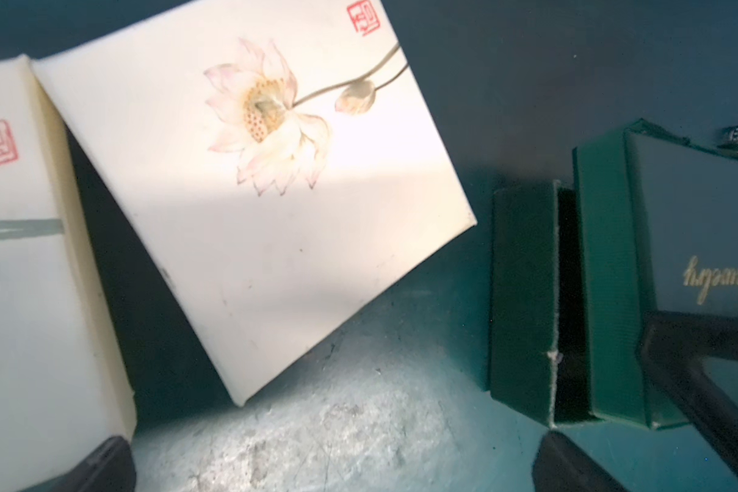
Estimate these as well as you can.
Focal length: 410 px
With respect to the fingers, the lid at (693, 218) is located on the right.
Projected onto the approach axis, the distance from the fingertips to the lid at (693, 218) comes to 55 millimetres.
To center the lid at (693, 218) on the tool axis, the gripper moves 118 millimetres right and 23 millimetres up.
